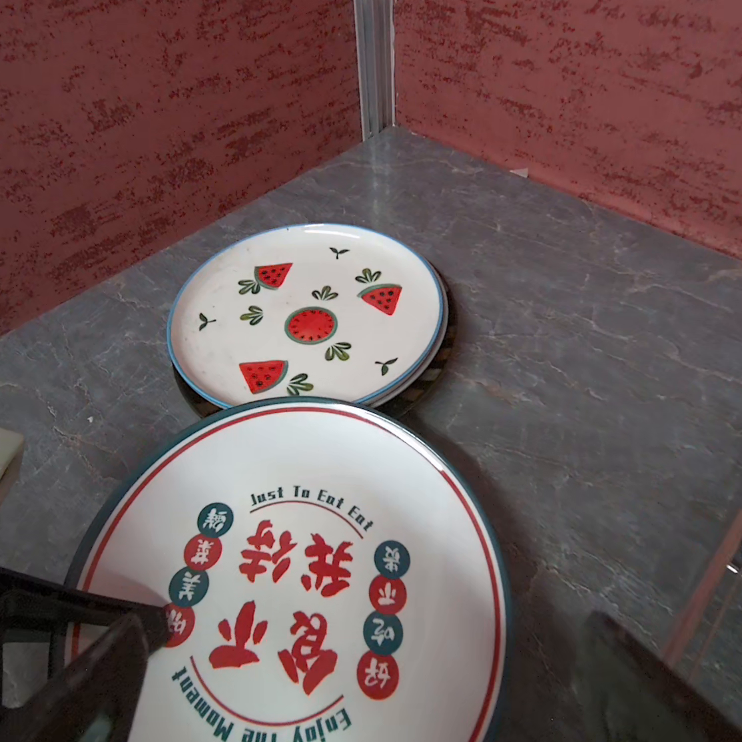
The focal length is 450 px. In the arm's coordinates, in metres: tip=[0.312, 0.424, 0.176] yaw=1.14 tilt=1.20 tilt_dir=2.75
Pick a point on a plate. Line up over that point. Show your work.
Plate: at (306, 537)
Going straight down, the gripper lands at: (382, 729)
Gap right in the image ≈ -0.036 m
Gap up in the image ≈ 0.078 m
Image right, in the arm's axes = (cos(yaw), sin(yaw)) = (cos(1.14), sin(1.14)) = (0.418, 0.909)
Image up, in the arm's axes = (-sin(yaw), cos(yaw)) = (-0.909, 0.418)
Move = gap right × image right + gap up × image up = -0.036 × (0.418, 0.909) + 0.078 × (-0.909, 0.418) = (-0.086, 0.000) m
Goal = tip + move = (0.312, 0.424) + (-0.086, 0.000) = (0.226, 0.424) m
Distance to move = √((-0.086)² + 0.000²) = 0.086 m
Lined up to begin with (within 0.02 m)? 0.086 ≥ 0.02, so no
